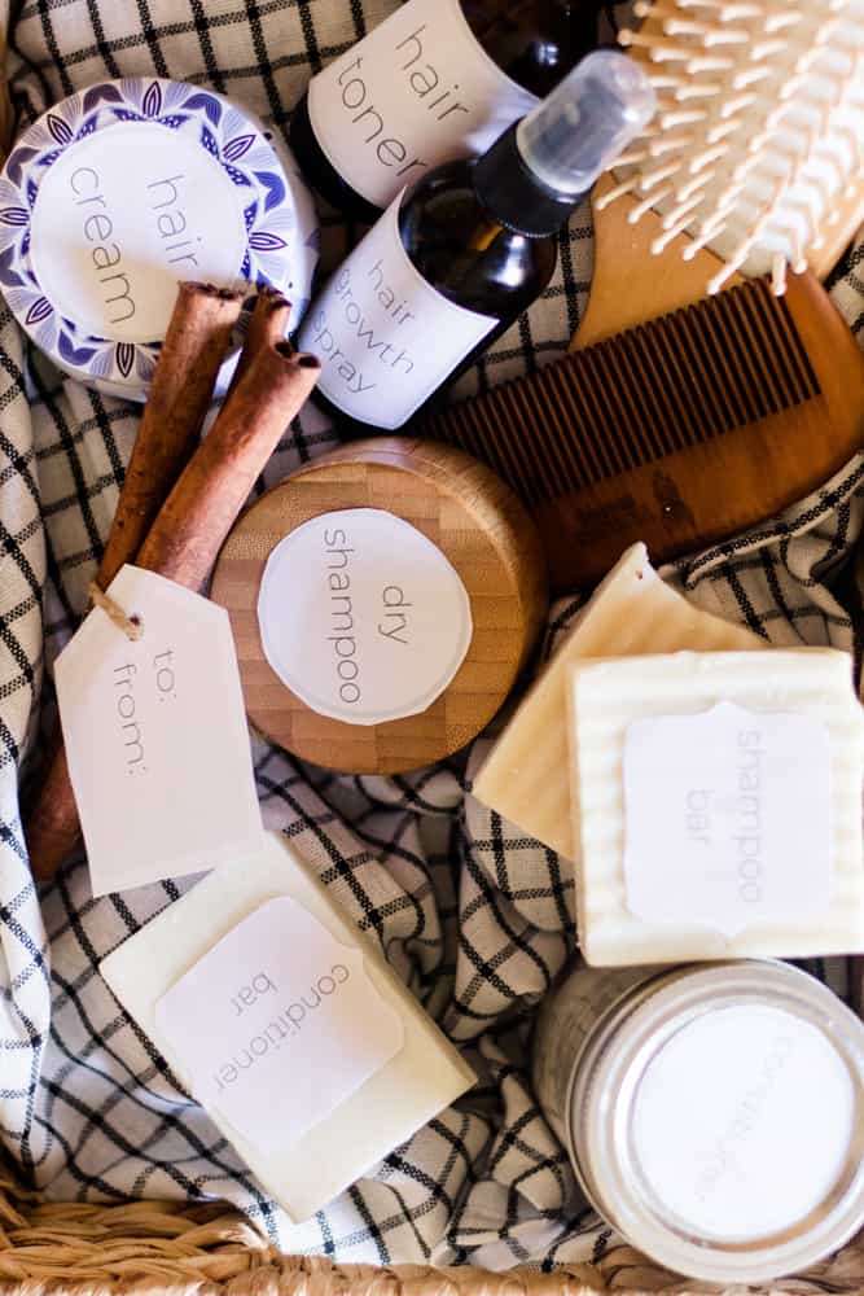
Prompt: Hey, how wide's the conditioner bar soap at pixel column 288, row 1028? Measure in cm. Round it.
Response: 6 centimetres

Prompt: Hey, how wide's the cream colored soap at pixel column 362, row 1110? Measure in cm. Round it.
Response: 6 centimetres

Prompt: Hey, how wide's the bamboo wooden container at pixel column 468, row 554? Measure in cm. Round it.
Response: 8 centimetres

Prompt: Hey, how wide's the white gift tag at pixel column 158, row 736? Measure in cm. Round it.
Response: 4 centimetres

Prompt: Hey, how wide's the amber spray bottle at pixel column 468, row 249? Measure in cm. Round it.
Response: 4 centimetres

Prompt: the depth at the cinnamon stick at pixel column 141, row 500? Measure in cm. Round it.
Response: 46 centimetres

